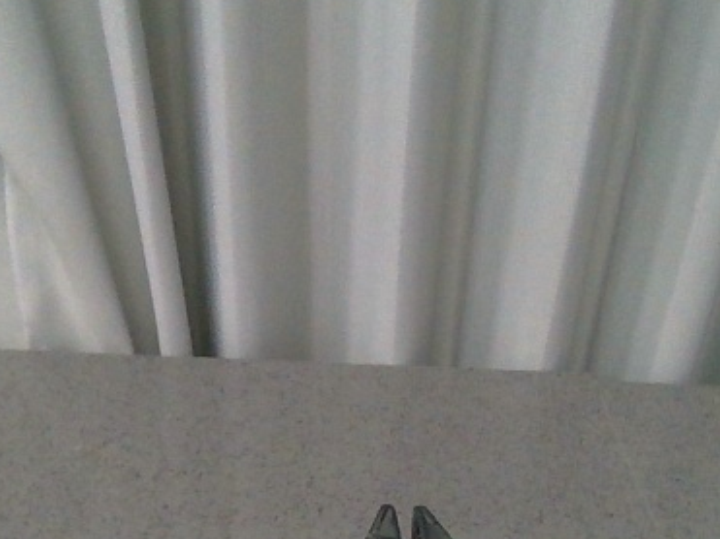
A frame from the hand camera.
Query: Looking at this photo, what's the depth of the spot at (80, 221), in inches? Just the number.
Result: 24.8
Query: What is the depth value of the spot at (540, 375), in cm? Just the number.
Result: 67.2
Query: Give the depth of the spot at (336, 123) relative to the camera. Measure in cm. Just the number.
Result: 63.5
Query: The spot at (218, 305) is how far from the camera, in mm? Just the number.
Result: 682
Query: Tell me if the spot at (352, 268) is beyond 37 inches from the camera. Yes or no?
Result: No.
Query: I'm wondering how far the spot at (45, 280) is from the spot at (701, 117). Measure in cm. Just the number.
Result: 54.4
